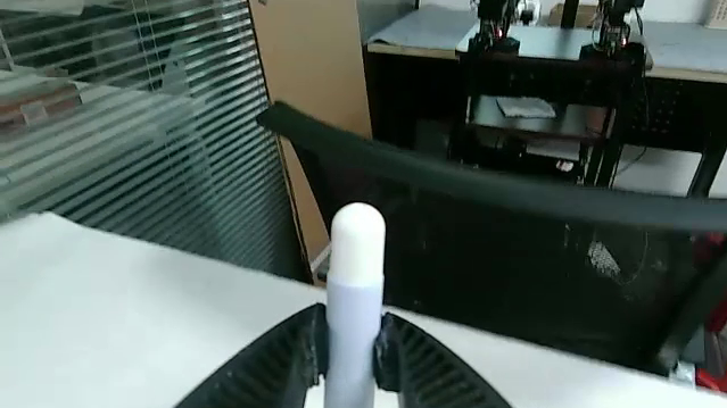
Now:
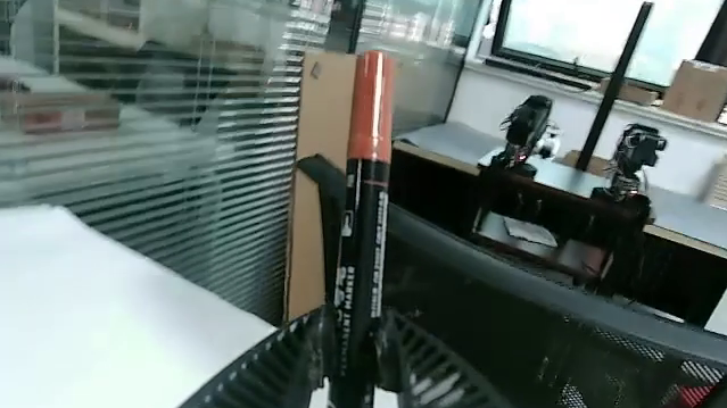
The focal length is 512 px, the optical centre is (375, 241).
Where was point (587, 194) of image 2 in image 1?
[576, 56]
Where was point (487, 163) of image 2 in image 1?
[465, 48]
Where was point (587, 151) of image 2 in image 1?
[572, 3]
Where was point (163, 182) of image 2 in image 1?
[144, 154]
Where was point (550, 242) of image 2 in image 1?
[548, 113]
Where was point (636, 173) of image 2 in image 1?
[624, 18]
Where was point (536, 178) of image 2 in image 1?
[520, 52]
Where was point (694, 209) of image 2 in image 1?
[695, 39]
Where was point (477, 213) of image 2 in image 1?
[467, 102]
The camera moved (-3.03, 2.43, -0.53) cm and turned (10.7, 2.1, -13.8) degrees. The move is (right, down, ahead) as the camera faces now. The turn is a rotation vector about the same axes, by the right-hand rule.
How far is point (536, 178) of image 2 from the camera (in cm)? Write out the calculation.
Same point in image 1: (520, 52)
Lens distortion: small
With the camera's turn undone = (520, 52) rotated by (-10.7, -2.1, 13.8) degrees = (522, 190)
Parallax in x = 522 − 536 = -14 px
Pixels from centre = 522 − 375 = 147 px
Depth = (focal length × move right − pixels from centre × move ahead) / parallax = (512 × (-3.03) − 147 × (-0.53)) / (-14) = (-1551.36 − (-77.91)) / (-14) = -1473.45 / (-14) = 105.2 cm
